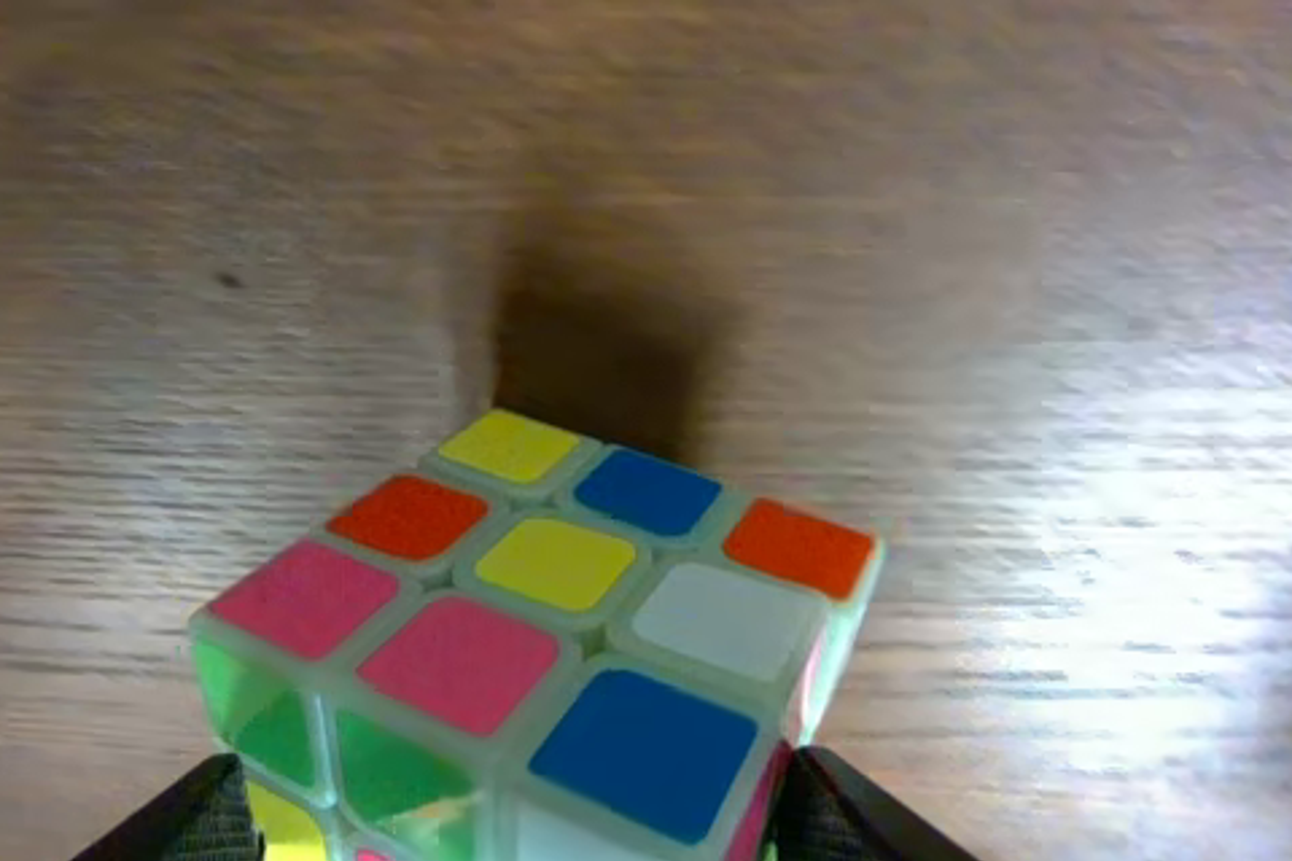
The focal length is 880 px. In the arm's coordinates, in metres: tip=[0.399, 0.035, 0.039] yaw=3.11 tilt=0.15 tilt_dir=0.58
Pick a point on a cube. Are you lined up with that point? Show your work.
Cube: pixel (539, 684)
Going straight down, the gripper lands at: (518, 795)
Error right in the picture ~ 0.002 m
Error up in the picture ~ 0.021 m
Picture right, in the arm's axes = (cos(yaw), sin(yaw)) = (cos(3.11), sin(3.11)) = (-1.000, 0.032)
Picture up, in the arm's axes = (-sin(yaw), cos(yaw)) = (-0.032, -1.000)
Move = error right * picture right + error up * picture up = 0.002 * (-1.000, 0.032) + 0.021 * (-0.032, -1.000) = (-0.003, -0.021) m
New position = tip + move = (0.399, 0.035) + (-0.003, -0.021) = (0.396, 0.014) m
Distance to move = sqrt((-0.003)**2 + (-0.021)**2) = 0.021 m
Lined up (within 0.02 m)? 0.021 >= 0.02, so no
